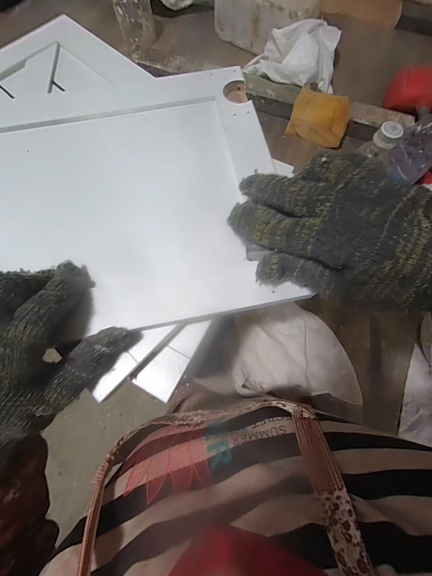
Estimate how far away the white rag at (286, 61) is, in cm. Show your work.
Edges: (242, 69), (332, 89)
Actual size ≈ 20.8 cm
Apparent size = √((332 − 242)² + (89 − 69)²) = 92 px
Focal length ≈ 240 px
Depth = focal length × actual size ÷ apparent size = 240 × 20.8 ÷ 92 = 54.3 cm
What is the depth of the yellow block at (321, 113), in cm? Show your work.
Edges: (292, 108), (347, 126)
Actual size ≈ 12.0 cm
Apparent size = √((347 − 292)² + (126 − 108)²) = 58 px
Depth = focal length × actual size ÷ apparent size = 240 × 12.0 ÷ 58 = 49.7 cm
